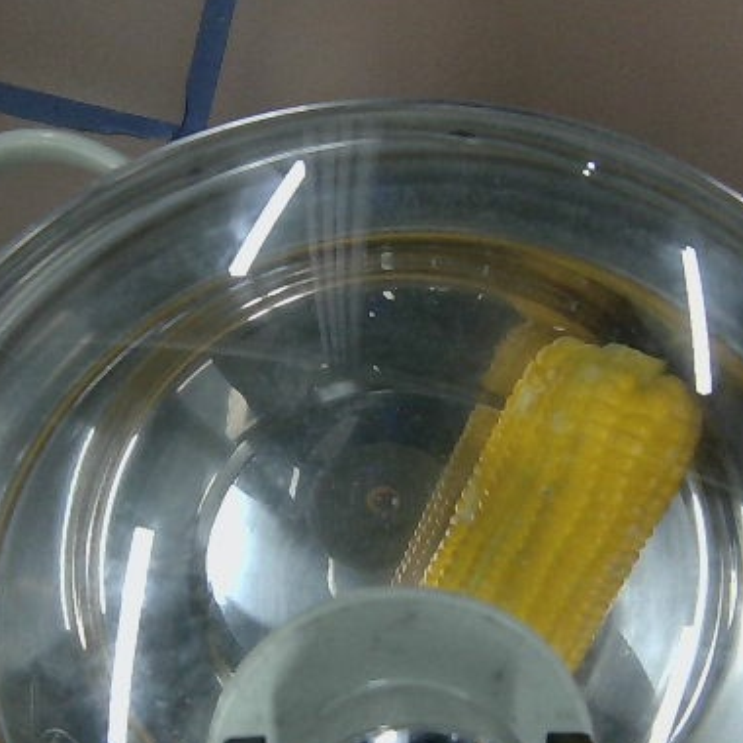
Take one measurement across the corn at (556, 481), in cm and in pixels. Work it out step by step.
Actual span ≈ 5.0 cm
Opposite edges: (486, 442), (651, 535)
Span in pixels = √((651 - 486)² + (535 - 442)²) = 189 px
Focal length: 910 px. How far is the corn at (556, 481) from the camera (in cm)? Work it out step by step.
Depth = focal length · actual span / span in pixels = 910 · 5.0 / 189 = 24.1 cm
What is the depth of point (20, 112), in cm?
30.7
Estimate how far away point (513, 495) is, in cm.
24.0
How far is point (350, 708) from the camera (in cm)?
15.8
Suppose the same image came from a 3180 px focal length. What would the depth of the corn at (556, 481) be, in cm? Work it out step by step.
Depth = focal length · actual span / span in pixels = 3180 · 5.0 / 189 = 84.1 cm
